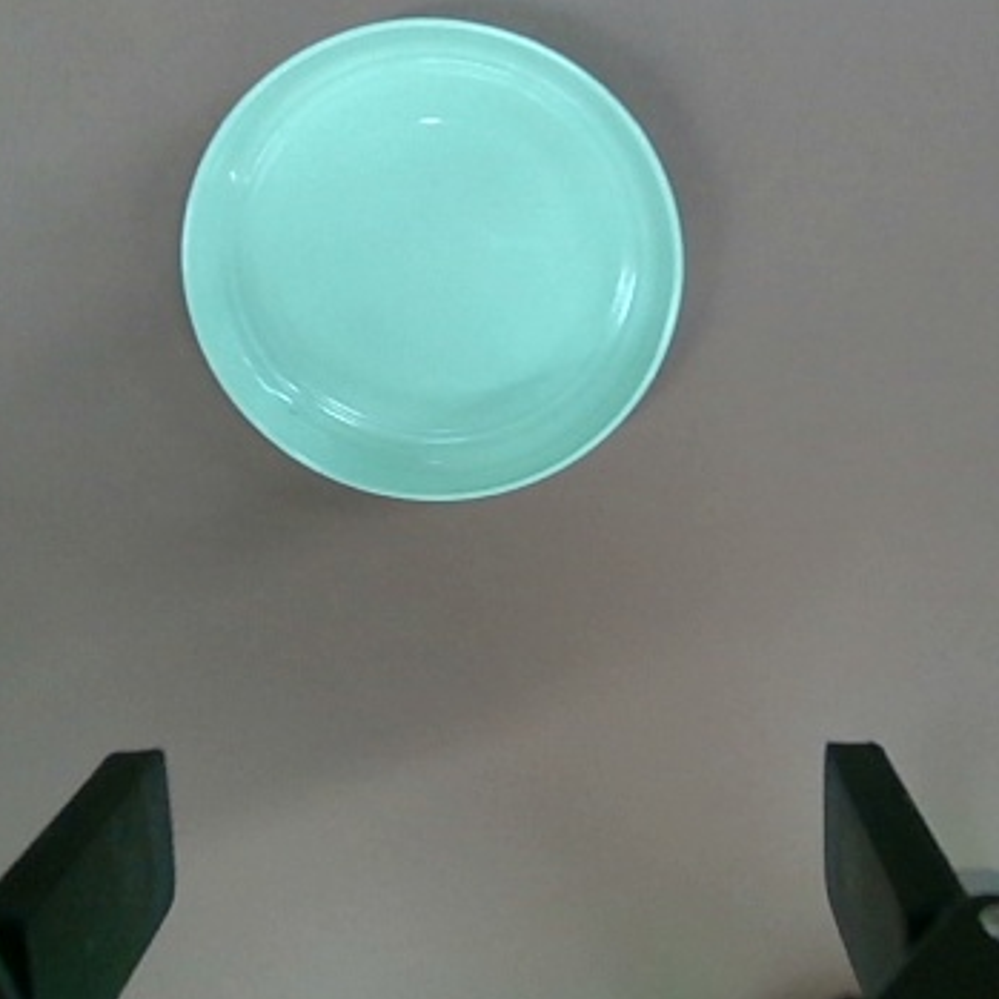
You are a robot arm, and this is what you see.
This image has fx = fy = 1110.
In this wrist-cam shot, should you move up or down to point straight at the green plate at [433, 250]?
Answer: Up
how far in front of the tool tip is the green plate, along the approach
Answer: 306 mm
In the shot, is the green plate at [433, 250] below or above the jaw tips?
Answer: Above
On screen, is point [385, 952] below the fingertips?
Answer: Yes
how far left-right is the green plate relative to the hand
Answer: 43 mm left
